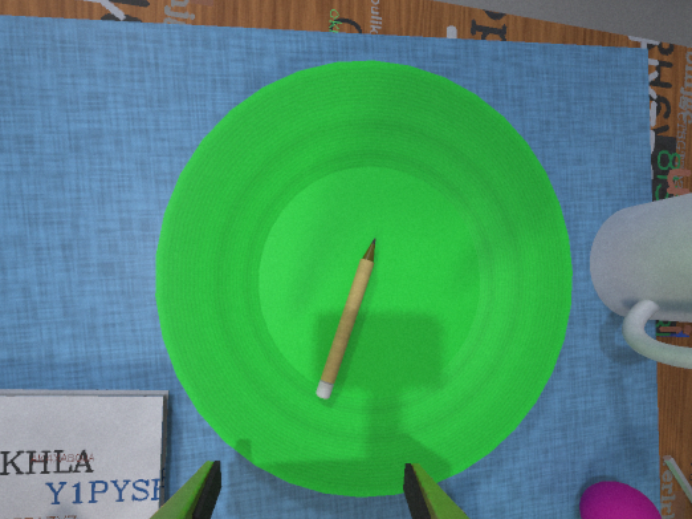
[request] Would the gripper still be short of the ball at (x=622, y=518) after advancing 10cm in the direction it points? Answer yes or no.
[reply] No.
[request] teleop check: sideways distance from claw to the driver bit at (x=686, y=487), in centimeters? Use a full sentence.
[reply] I need to move sideways to line up with the driver bit at (x=686, y=487), and the move is 25.1cm right.
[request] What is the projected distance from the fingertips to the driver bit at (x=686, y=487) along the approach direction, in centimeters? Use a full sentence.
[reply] The axial distance from the jaws to the driver bit at (x=686, y=487) is 9.1cm.
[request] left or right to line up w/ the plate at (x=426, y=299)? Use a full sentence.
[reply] To reach the plate at (x=426, y=299), the hand has to go right.
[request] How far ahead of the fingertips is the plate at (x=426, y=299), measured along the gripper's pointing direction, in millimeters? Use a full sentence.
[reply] Only counting the approach direction, the plate at (x=426, y=299) is forward of the fingertip plane by 85mm.
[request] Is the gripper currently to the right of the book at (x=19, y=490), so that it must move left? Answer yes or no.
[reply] Yes.
